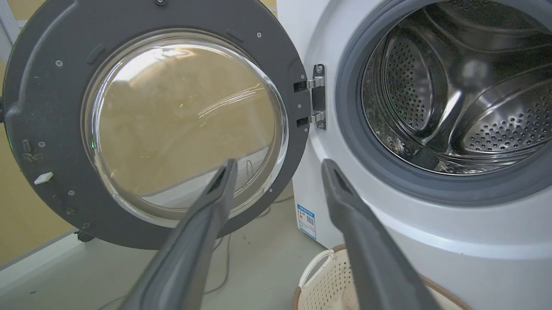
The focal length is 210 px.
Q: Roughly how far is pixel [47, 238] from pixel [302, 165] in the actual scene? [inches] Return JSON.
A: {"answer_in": 39.4}
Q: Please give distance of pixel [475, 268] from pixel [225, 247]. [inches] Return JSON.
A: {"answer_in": 26.2}
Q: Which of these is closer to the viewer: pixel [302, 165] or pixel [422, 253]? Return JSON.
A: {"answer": "pixel [422, 253]"}
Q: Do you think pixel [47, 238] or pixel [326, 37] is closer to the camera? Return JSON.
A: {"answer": "pixel [326, 37]"}
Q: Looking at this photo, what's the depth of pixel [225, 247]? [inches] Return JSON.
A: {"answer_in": 29.1}
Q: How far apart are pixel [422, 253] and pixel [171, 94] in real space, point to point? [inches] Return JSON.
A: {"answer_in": 21.2}
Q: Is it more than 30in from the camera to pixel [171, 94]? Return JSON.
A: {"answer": false}
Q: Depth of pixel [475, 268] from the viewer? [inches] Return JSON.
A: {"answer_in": 13.1}
